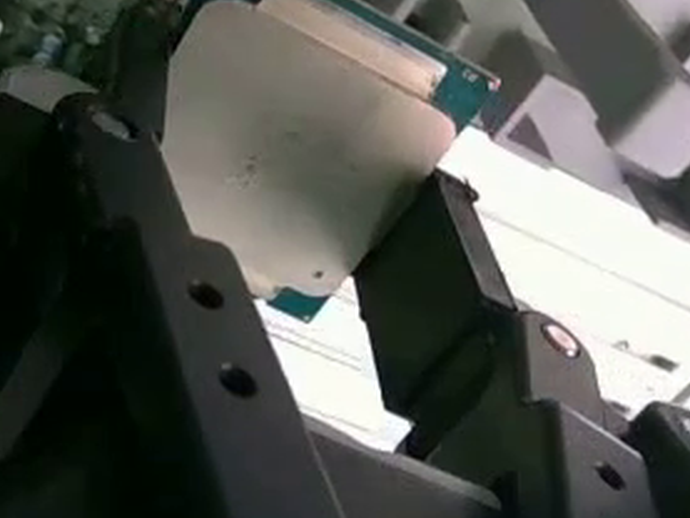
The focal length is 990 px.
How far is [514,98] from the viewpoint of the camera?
0.428 m

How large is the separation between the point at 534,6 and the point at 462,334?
0.313 metres

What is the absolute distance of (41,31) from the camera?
40.2 centimetres

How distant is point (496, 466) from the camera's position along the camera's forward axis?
105 millimetres

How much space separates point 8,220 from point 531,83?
1.134 ft

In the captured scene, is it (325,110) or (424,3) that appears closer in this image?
(325,110)

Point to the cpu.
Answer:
(285, 128)

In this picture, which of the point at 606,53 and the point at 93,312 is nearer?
the point at 93,312

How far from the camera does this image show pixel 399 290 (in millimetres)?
146

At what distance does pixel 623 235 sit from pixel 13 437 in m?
0.471

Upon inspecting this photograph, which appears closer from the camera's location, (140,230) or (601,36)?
(140,230)

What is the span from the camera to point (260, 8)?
13.0 cm

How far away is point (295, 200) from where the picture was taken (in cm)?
14.7

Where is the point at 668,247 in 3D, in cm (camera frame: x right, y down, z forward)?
(16.6, -0.7, 53.7)

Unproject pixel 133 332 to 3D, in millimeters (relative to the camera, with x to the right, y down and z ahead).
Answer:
(-17, 6, 80)

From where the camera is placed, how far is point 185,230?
93 mm

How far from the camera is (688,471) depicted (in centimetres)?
11.3

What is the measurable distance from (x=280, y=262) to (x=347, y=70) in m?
0.034
